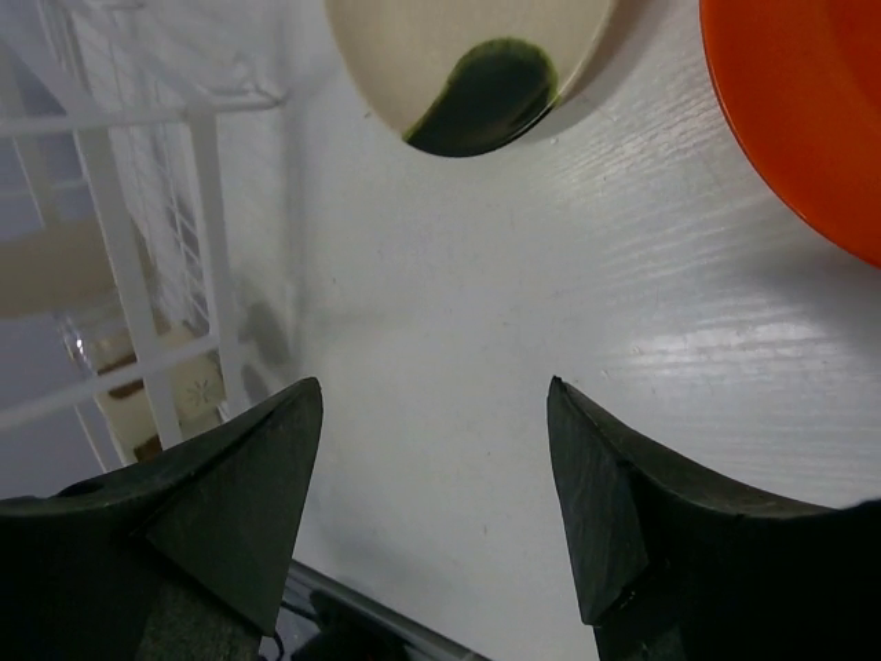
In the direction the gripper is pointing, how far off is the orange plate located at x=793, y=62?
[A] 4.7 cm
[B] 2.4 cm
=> [A] 4.7 cm
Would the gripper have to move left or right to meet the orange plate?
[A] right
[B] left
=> [A] right
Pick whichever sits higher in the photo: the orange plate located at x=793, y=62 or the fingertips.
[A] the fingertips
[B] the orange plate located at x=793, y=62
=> [B] the orange plate located at x=793, y=62
